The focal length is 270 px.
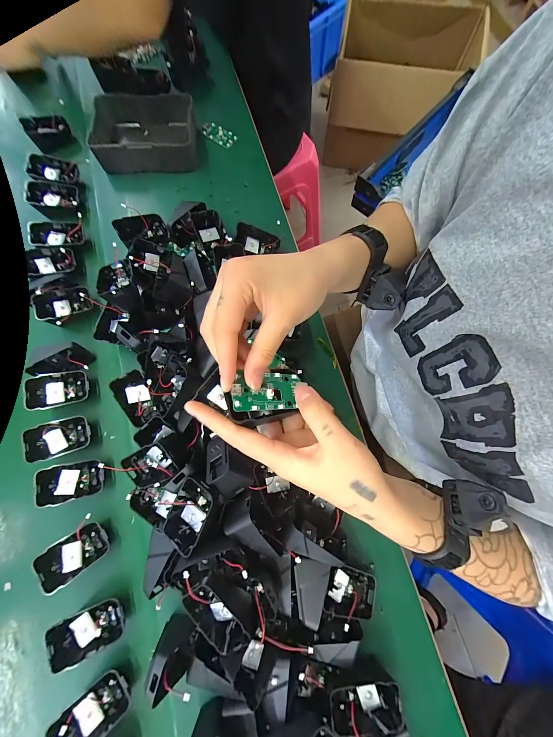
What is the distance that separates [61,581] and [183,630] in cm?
14.8

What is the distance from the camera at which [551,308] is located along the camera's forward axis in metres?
0.158

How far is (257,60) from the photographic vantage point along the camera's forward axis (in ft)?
2.006

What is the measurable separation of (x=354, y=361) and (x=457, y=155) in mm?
293

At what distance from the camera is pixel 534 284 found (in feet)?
0.543

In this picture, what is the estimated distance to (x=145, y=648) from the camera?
315 millimetres

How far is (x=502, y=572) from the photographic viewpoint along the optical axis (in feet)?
0.766

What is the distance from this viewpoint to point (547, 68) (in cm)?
15.1

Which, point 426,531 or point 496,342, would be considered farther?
point 426,531

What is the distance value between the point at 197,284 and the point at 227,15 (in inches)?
21.74

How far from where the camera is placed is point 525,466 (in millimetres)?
184

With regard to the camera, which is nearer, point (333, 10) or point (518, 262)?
point (518, 262)

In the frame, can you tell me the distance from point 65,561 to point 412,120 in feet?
6.203

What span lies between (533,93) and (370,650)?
499 millimetres

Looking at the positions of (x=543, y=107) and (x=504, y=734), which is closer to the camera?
(x=543, y=107)

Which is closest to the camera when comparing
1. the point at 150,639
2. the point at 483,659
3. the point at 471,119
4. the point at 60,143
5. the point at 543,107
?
the point at 543,107

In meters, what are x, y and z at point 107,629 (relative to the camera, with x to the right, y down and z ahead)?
(-0.187, 0.290, 0.300)

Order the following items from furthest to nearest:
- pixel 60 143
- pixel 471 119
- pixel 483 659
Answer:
pixel 483 659, pixel 60 143, pixel 471 119

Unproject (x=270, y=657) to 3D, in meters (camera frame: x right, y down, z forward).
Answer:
(-0.006, 0.292, 0.273)

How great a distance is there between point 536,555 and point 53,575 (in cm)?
48.7

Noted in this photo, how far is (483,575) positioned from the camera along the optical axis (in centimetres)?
23.1

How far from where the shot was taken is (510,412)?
0.631 ft

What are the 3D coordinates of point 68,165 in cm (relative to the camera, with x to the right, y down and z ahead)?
(-35.4, -34.5, 46.0)
